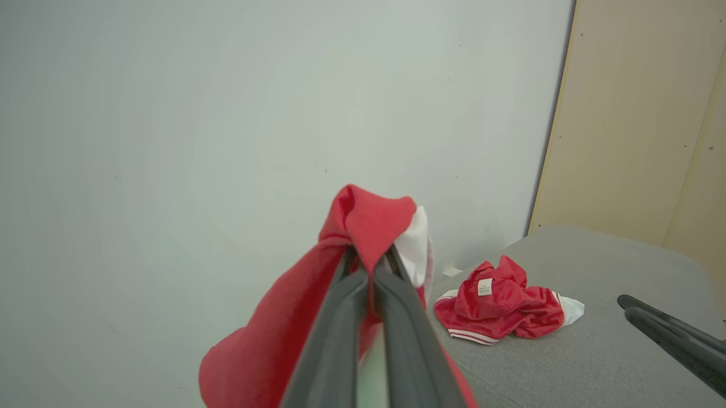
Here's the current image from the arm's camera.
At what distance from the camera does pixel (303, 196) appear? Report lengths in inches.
The depth is 23.6 in.
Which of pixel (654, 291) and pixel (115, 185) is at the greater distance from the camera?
Pixel (654, 291), it's more distant.
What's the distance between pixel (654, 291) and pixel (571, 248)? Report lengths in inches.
Approximately 9.3 in.
